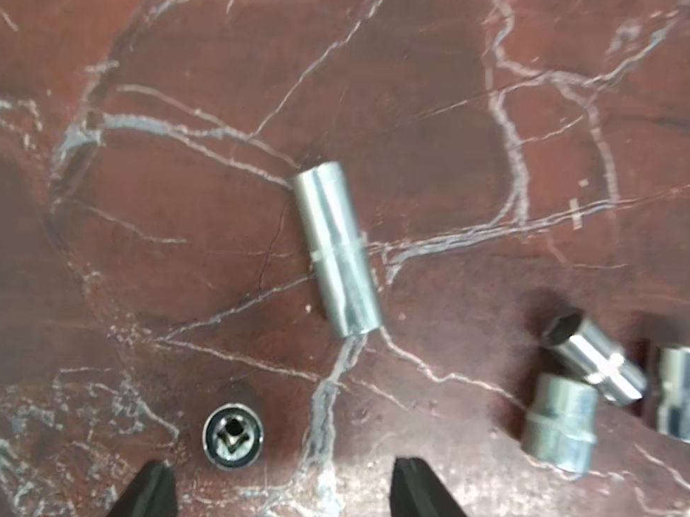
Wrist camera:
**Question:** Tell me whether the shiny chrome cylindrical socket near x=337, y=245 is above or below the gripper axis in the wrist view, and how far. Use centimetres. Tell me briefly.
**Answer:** Around 1.7 cm up, I think.

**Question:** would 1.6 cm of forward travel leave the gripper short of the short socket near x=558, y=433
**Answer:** yes

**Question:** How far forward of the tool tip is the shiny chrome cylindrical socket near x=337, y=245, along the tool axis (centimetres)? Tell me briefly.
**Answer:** 5.7 cm in the pointing direction.

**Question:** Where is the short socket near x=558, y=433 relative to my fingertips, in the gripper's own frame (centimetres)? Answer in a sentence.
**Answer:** Move 8.0 cm right, 2.8 cm down and 3.2 cm forward.

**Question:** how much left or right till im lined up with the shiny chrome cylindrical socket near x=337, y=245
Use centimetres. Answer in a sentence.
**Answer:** That's 1.6 cm right.

